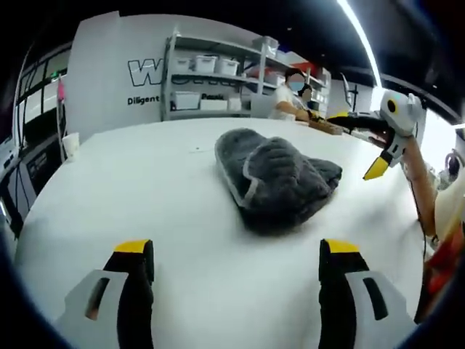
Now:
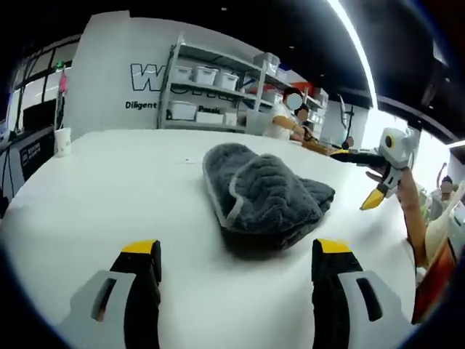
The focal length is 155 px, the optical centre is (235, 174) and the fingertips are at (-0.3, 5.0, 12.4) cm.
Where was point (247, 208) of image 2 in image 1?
[261, 188]
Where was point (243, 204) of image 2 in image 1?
[257, 185]
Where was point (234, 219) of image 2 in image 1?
[250, 199]
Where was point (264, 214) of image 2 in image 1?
[277, 193]
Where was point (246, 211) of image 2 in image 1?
[261, 190]
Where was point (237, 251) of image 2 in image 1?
[253, 229]
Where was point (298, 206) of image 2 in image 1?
[307, 184]
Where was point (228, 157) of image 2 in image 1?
[238, 142]
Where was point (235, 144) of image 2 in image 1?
[243, 129]
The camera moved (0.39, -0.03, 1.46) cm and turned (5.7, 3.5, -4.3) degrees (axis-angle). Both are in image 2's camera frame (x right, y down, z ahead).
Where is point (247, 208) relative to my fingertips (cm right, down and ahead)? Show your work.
In image 1: (261, 188)
Lens distortion: small
Corrected for the turn = (261, 188) rotated by (-5.7, -3.5, 4.3) degrees = (250, 205)
Shift in x = 250 − 247 = 3 px, too small to triangulate
Estimated depth ≈ 15.8 cm
Right of the camera = (x − centre x) × depth / focal length = (247 − 235) × 15.8 / 155 = 1.2 cm
Down from the camera = (y − centre y) × depth / focal length = (208 − 174) × 15.8 / 155 = 3.5 cm
From the fingertips = (right, down, depth) − fingertips = (1.2, 3.5, 15.8) − (-0.3, 5.0, 12.4) = (1.5, -1.5, 3.4) cm
If I closed now, would that point be between the fingertips? no
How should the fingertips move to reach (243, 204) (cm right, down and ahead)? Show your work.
In image 1: (257, 185)
Lens distortion: small
Corrected for the turn = (257, 185) rotated by (-5.7, -3.5, 4.3) degrees = (246, 202)
Shift in x = 246 − 243 = 3 px, too small to triangulate
Estimated depth ≈ 15.7 cm
Right of the camera = (x − centre x) × depth / focal length = (243 − 235) × 15.7 / 155 = 0.8 cm
Down from the camera = (y − centre y) × depth / focal length = (204 − 174) × 15.7 / 155 = 3.0 cm
From the fingertips = (right, down, depth) − fingertips = (0.8, 3.0, 15.7) − (-0.3, 5.0, 12.4) = (1.1, -2.0, 3.3) cm
If I closed now, would that point be between the fingertips? no
